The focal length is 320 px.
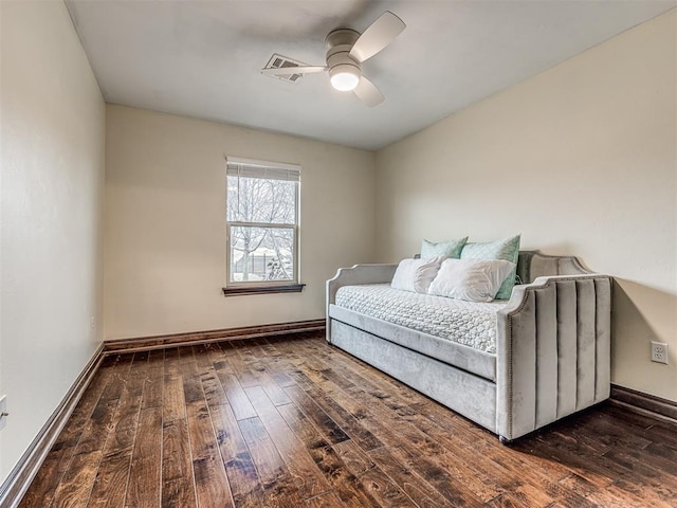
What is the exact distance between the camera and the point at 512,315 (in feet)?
5.15

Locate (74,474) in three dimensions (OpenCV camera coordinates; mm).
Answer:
(-1115, 932, 1369)

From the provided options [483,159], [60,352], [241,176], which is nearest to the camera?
[60,352]

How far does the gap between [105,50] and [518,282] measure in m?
3.44

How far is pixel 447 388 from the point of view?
1957 millimetres

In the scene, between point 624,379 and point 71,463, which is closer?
point 71,463

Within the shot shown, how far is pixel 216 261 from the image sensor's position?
3525mm

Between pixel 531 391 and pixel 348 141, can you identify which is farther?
pixel 348 141

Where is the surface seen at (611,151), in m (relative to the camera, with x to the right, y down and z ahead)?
(1.77, -0.66, 2.10)

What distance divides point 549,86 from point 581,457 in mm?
2425

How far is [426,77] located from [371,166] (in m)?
1.96

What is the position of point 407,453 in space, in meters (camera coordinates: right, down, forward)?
(0.32, 0.93, 1.52)

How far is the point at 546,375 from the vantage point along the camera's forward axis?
1.68 m

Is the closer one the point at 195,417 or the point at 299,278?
the point at 195,417

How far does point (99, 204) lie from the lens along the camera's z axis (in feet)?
9.31

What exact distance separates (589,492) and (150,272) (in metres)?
3.55

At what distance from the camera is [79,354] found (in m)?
2.19

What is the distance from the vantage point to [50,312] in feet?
5.33

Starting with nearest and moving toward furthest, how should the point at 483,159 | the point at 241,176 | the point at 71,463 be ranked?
the point at 71,463 → the point at 483,159 → the point at 241,176

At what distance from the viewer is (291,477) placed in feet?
4.43

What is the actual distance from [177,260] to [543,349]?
10.6 ft

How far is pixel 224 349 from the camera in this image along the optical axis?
10.6ft

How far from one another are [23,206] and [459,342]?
2205 millimetres
